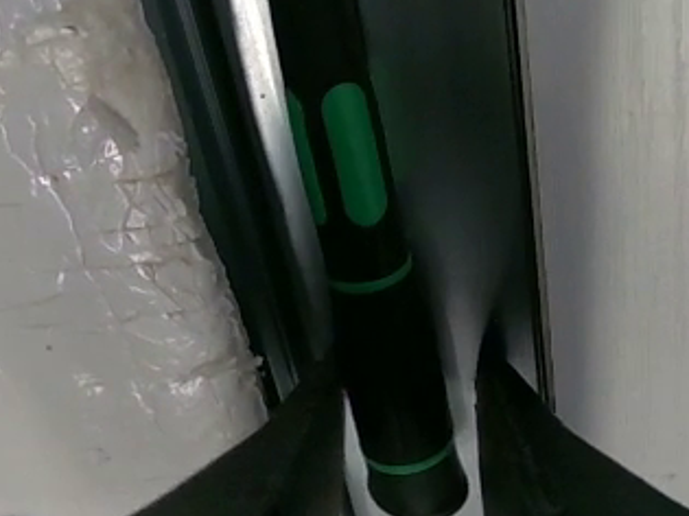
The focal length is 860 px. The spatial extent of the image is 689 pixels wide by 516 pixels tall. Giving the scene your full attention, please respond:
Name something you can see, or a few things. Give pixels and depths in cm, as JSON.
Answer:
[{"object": "black-and-green screwdriver", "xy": [357, 217], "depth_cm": 10.9}]

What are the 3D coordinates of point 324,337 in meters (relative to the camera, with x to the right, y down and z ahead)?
(-0.003, 0.012, 0.131)

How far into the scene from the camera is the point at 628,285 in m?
0.111

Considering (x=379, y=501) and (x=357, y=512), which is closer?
(x=379, y=501)

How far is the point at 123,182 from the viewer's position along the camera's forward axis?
105 mm

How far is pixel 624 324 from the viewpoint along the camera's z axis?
0.115 metres

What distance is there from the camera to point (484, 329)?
0.122 meters

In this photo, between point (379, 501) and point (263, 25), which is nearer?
point (263, 25)

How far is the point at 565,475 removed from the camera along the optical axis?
90 mm

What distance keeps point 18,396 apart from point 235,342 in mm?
34

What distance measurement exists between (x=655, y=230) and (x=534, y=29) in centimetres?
3.1

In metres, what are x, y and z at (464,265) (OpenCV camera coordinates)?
(0.016, 0.001, 0.116)

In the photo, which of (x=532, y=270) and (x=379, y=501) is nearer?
(x=532, y=270)

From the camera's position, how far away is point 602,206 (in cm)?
10.5

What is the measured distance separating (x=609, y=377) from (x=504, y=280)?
22 mm

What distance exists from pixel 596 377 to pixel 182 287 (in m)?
0.059

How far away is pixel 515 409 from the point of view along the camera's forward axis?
11.2 cm

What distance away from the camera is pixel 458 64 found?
0.099 metres
